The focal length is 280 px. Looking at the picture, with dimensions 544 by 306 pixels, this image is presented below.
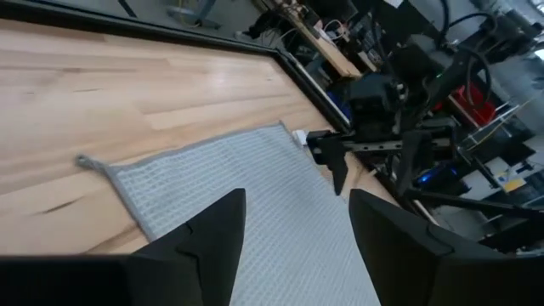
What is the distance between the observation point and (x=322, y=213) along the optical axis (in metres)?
0.43

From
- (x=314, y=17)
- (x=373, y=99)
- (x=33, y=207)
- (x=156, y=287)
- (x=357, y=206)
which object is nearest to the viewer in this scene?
(x=156, y=287)

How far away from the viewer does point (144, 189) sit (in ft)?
0.82

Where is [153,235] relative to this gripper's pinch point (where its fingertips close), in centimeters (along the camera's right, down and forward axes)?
(-11.2, 4.7, 12.1)

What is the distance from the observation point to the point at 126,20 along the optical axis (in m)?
0.37

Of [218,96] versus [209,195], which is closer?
[209,195]

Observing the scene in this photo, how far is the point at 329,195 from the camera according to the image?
18.95 inches

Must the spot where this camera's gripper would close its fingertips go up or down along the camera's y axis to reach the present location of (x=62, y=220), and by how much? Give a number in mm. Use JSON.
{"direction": "down", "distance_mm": 27}

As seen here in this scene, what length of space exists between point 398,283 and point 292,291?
0.25 metres

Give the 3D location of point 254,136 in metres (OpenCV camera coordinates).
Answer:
(-0.031, -0.031, 0.437)

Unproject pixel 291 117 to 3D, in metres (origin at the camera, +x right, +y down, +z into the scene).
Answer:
(0.036, -0.081, 0.584)

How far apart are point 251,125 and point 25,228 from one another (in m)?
0.32

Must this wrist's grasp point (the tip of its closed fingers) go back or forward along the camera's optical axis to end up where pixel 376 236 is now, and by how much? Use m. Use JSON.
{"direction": "back", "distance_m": 0.026}

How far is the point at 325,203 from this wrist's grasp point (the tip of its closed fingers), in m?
0.36

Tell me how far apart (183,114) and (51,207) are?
0.19 metres

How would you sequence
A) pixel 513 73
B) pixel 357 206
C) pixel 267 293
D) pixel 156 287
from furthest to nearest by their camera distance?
pixel 513 73 > pixel 267 293 > pixel 357 206 > pixel 156 287

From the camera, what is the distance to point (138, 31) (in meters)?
0.39

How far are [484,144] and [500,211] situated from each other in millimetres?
3240

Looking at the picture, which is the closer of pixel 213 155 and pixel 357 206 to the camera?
pixel 357 206

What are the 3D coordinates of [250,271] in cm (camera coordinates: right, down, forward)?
(-2.4, 11.5, 27.3)

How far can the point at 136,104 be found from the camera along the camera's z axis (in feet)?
1.01

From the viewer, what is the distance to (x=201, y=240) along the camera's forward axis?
0.215 ft

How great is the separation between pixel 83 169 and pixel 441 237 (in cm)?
25.4

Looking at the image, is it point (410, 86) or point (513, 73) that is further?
point (513, 73)

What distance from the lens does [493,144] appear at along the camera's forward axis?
10.299 ft

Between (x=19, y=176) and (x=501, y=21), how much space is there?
650 millimetres

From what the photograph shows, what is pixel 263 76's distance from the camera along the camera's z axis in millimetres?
626
